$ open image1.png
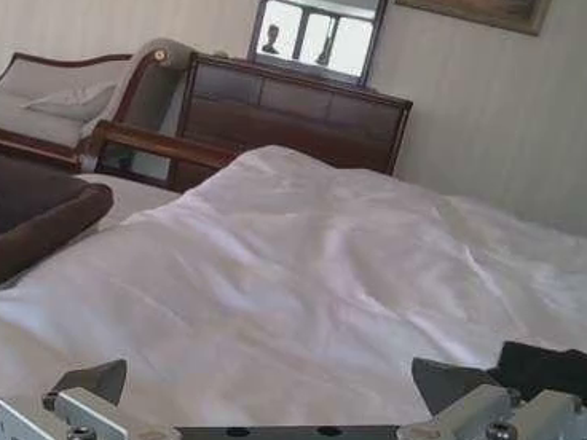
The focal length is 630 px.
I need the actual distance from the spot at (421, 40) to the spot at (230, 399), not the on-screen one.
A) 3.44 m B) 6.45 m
A)

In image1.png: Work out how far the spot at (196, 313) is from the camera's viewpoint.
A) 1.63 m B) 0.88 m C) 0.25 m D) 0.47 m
D)

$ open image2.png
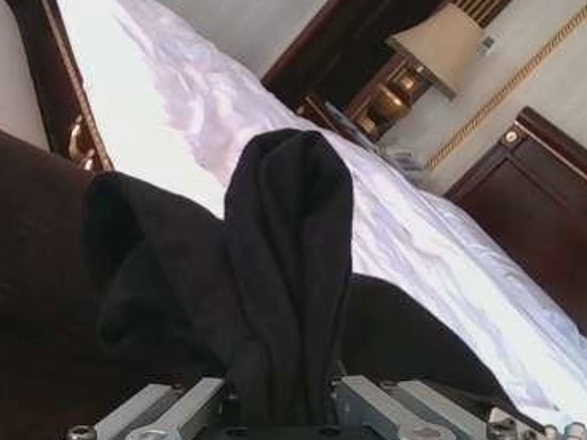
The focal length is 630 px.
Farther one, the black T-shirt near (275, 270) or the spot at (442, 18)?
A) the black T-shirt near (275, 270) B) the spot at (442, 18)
B)

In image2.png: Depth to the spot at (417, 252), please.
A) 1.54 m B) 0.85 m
A)

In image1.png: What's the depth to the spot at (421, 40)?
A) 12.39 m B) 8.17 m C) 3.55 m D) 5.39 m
C)

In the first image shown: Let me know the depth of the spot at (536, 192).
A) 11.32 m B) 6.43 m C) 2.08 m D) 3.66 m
D)

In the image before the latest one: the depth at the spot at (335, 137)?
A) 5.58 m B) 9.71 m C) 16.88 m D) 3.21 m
D)

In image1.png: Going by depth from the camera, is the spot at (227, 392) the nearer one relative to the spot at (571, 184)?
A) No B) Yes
B)

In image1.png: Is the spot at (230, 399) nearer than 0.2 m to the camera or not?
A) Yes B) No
B)

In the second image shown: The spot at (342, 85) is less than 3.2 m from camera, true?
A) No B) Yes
A)

